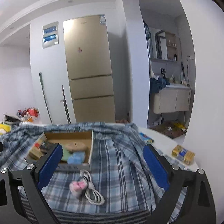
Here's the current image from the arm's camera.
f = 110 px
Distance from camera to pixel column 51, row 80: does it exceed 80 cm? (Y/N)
Y

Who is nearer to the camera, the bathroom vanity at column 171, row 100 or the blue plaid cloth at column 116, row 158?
The blue plaid cloth is nearer the lens.

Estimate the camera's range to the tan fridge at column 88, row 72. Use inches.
I'd say 45.2 in.

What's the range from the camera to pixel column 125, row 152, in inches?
The depth is 12.8 in.

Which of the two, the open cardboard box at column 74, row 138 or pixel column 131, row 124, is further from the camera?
The more distant is pixel column 131, row 124.

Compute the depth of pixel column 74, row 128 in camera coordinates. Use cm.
Somewhere near 50.9 cm.

